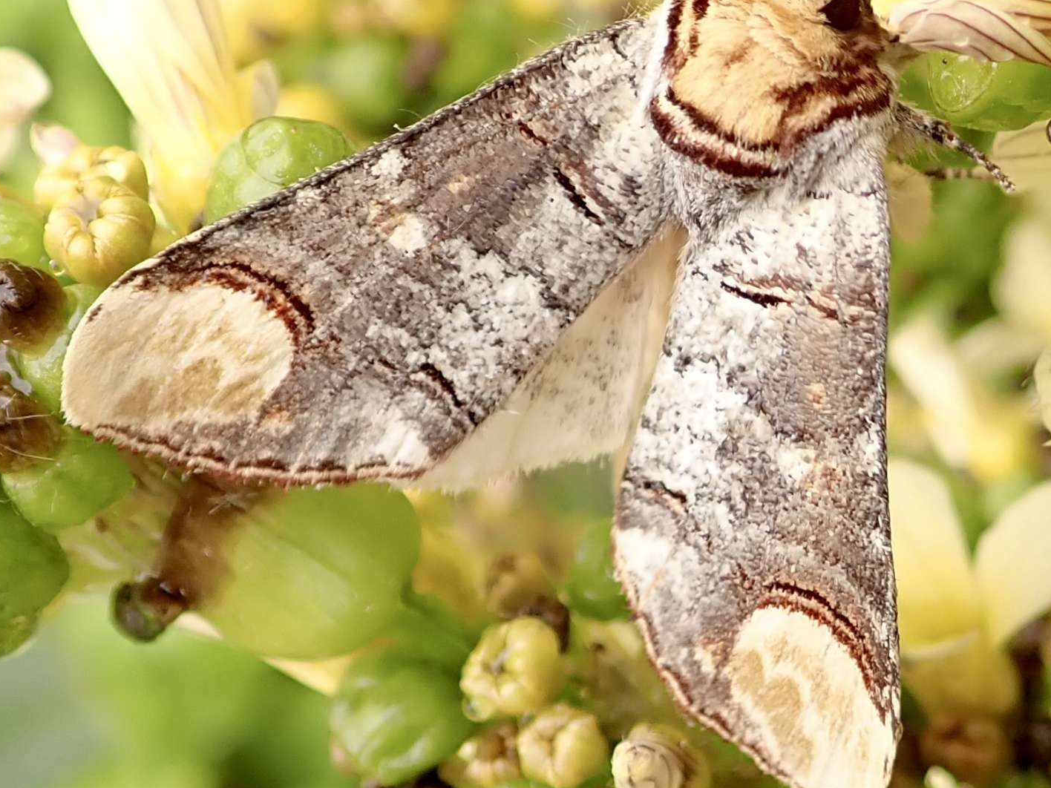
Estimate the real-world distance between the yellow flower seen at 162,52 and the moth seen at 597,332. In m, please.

0.021 metres

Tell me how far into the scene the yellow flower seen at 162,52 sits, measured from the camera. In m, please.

0.098 metres

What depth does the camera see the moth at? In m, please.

0.102 metres

